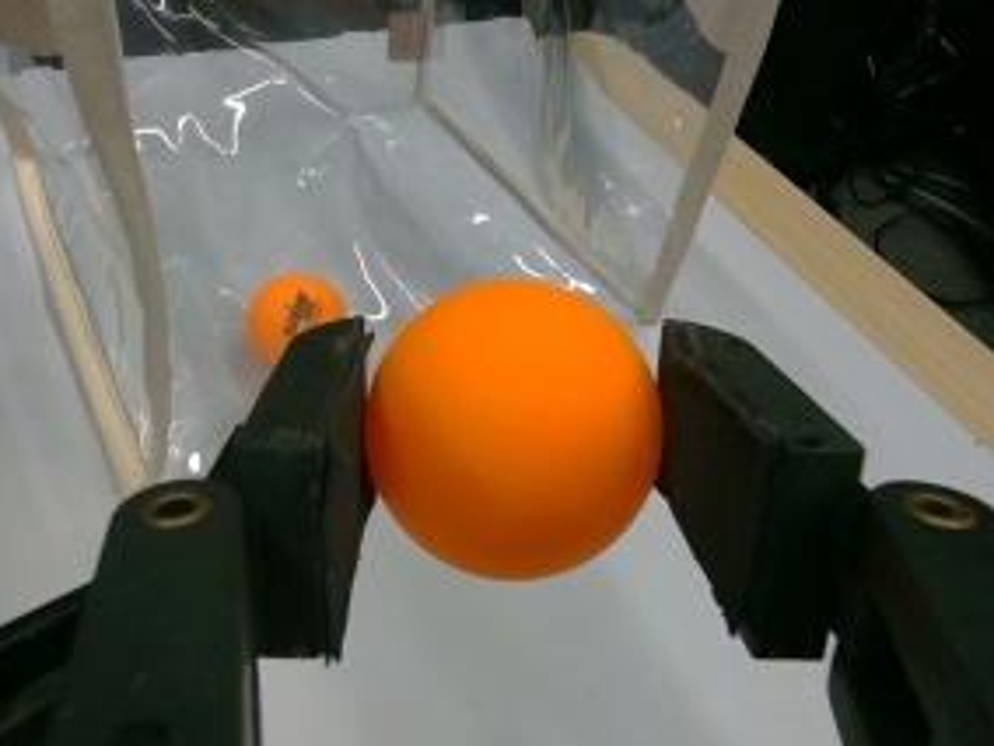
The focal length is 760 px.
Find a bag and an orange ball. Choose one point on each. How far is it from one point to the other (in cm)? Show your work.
Bag: at (397, 103), depth ≈ 45.1 cm
Orange ball: at (295, 302), depth ≈ 29.1 cm
Offset across the image ≈ 12.8 cm
Depth offset = 45.1 - 29.1 = 16.0 cm
Total distance = √(offset across the image² + depth offset²) = √(12.8² + 16.0²) = 20.5 cm
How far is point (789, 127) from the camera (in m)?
1.520
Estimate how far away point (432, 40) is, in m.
0.429
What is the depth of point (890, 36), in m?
1.562
